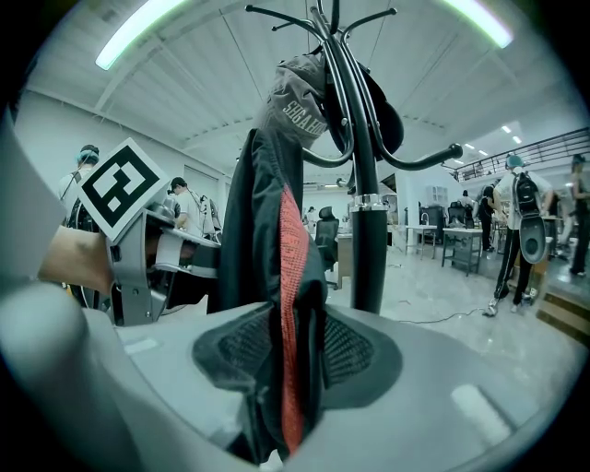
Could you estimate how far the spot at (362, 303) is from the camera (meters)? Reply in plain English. 0.17m or so.
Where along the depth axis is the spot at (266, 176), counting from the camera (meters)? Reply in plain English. The camera is 0.11m from the spot at (266, 176).
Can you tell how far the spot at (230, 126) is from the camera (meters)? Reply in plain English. I'd estimate 2.05m.
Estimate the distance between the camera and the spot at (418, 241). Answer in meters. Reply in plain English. It's about 3.18m away.
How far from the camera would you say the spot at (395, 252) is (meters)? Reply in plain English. Maybe 3.50m.
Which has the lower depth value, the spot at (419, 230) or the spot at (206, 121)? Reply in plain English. The nearer one is the spot at (206, 121).
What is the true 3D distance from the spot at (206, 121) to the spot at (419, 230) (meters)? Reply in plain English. roughly 5.39m
